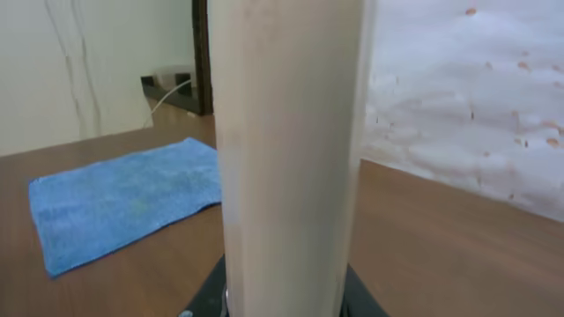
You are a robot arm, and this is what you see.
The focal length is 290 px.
Prompt: In terms of distance to the camera, which is greater: the point at (373, 151) or the point at (444, 118)?
Response: When the point at (373, 151) and the point at (444, 118) are compared by camera distance, the farther is the point at (373, 151).

Prompt: depth from camera for the point at (152, 168)
Response: The point at (152, 168) sits 53 cm from the camera.

Prompt: How much distance lies between the point at (135, 70) and the point at (373, 151), point to point?
Response: The point at (135, 70) and the point at (373, 151) sit about 132 cm from each other.

Prompt: Tell me how far into the scene the point at (493, 92) sits, measured from the camera.
Response: By my estimate, the point at (493, 92) is 38 cm from the camera.

Prompt: From the camera's point of view, how much farther is the point at (135, 70) than the point at (288, 147)?
Response: With the point at (288, 147) set to zero depth, the point at (135, 70) sits at 137 cm.

